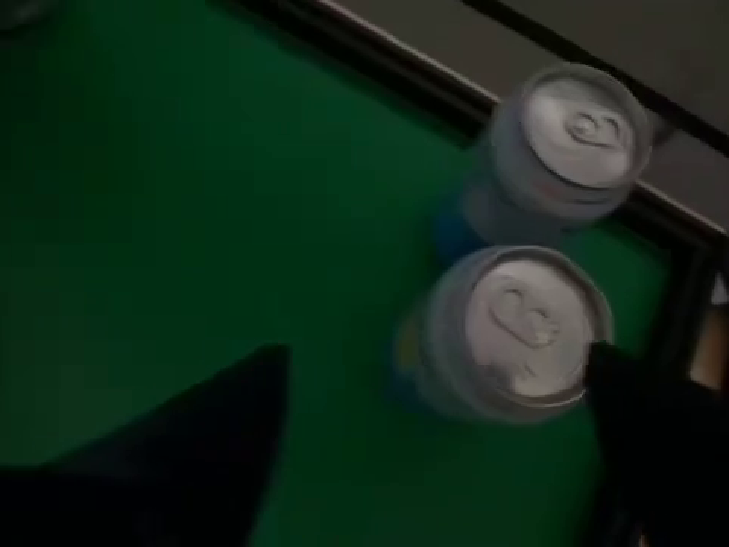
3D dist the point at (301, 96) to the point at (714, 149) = 169.2 centimetres
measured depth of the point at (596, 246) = 32.2 centimetres
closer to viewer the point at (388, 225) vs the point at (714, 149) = the point at (388, 225)
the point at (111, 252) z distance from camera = 27.8 centimetres
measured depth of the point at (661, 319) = 31.4 centimetres
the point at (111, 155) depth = 29.3 centimetres
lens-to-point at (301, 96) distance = 32.2 centimetres
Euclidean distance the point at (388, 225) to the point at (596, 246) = 14.0 centimetres
